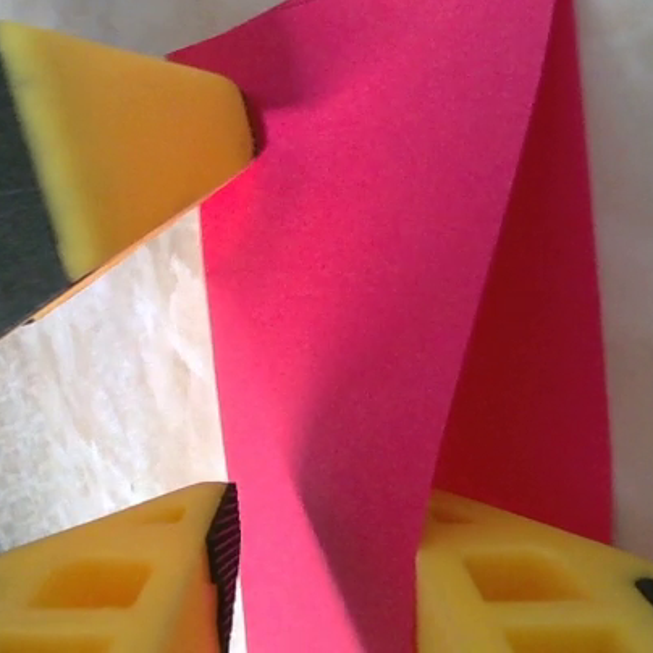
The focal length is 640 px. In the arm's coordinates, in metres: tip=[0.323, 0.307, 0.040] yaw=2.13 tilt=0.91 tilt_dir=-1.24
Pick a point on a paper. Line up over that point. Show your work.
Paper: at (400, 88)
Going straight down, the gripper lands at: (413, 459)
Offset right in the picture ≈ -0.009 m
Offset up in the picture ≈ 0.060 m
Picture right, in the arm's axes = (cos(yaw), sin(yaw)) = (cos(2.13), sin(2.13)) = (-0.531, 0.848)
Picture up, in the arm's axes = (-sin(yaw), cos(yaw)) = (-0.848, -0.531)
Move = offset right * picture right + offset up * picture up = -0.009 * (-0.531, 0.848) + 0.060 * (-0.848, -0.531) = (-0.046, -0.039) m
Target = tip + move = (0.323, 0.307) + (-0.046, -0.039) = (0.277, 0.268) m
Distance to move = sqrt((-0.046)^2 + (-0.039)^2) = 0.060 m
Lined up already (within 0.02 m)? 0.060 >= 0.02, so no
